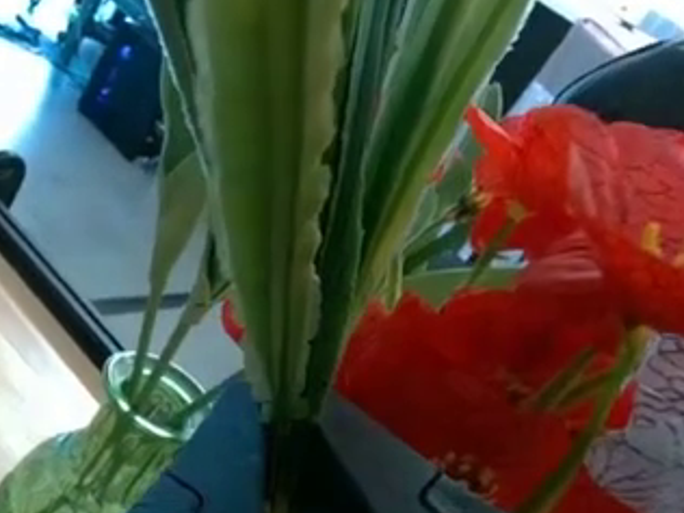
(1) Find the distance between the spot at pixel [546, 325] and the camera. I need it in centimetres.
Solution: 12.2
(2) Is the spot at pixel [542, 425] nearer the camera than the spot at pixel [167, 237], or is it the reverse?
Solution: spot at pixel [542, 425]
(3) What distance is the spot at pixel [468, 338] from the camera at (centimetres)?
Solution: 12.3
